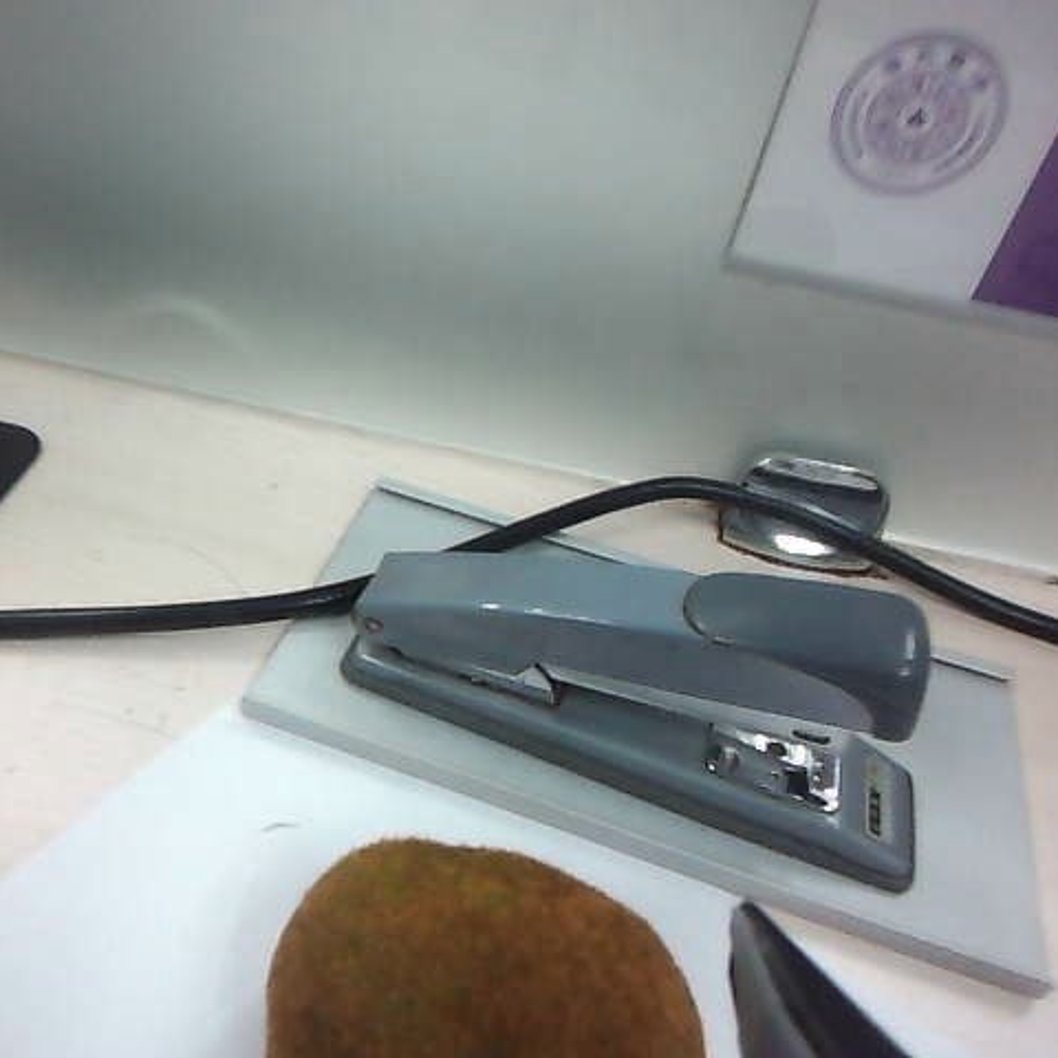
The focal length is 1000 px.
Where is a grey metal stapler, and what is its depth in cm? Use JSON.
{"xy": [640, 675], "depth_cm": 21.3}
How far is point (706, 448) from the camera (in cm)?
30.1
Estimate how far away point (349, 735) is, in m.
0.23
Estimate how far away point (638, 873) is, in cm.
21.9
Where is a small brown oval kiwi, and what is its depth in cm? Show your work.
Pixel: (474, 959)
Edges: (276, 947), (666, 947)
Span in the image = 666 − 276 = 390 px
Actual span ≈ 6.2 cm
Distance from the camera = focal length × actual span ÷ span in the image = 1000 × 6.2 ÷ 390 = 15.9 cm
